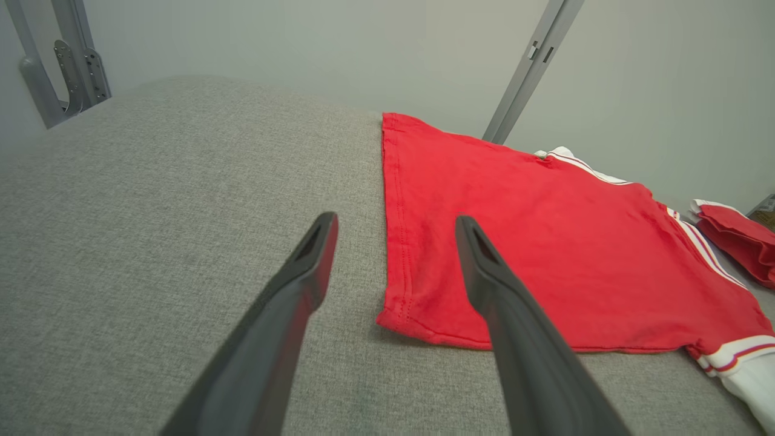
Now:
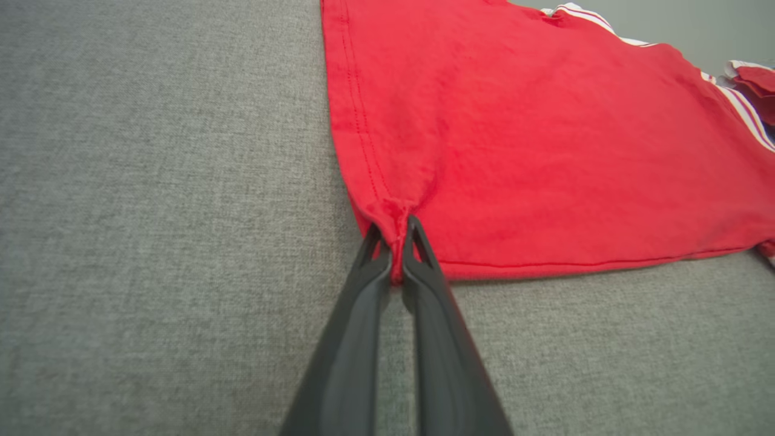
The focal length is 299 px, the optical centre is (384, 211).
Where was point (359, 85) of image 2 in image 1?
[403, 211]
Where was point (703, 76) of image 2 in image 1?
[669, 211]
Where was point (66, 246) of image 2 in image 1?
[246, 289]
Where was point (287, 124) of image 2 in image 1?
[361, 233]
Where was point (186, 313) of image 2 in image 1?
[305, 334]
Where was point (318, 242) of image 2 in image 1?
[375, 306]
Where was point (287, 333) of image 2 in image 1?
[356, 355]
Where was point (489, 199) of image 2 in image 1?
hidden
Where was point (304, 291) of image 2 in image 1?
[366, 332]
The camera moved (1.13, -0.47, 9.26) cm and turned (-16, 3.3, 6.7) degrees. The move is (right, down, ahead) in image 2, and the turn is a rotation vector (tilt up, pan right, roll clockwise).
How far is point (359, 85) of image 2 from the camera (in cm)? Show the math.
In image 1: (403, 211)
Lens distortion: small
Corrected for the turn = (403, 211) rotated by (16, -3.3, -6.7) degrees = (381, 124)
Disparity in y = 124 - 85 = 39 px
Pixels from centre = 124 - 211 = -87 px
Depth = (focal length · move down - pixels from centre · move ahead) / disparity = (299 · (-0.47) - (-87) · 9.26) / 39 = (-140.53 - (-805.62)) / 39 = 665.09 / 39 = 17.1 cm
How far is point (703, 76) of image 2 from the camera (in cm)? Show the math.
In image 1: (669, 211)
Lens distortion: too large to triangulate
Estimated depth ≈ 30.2 cm
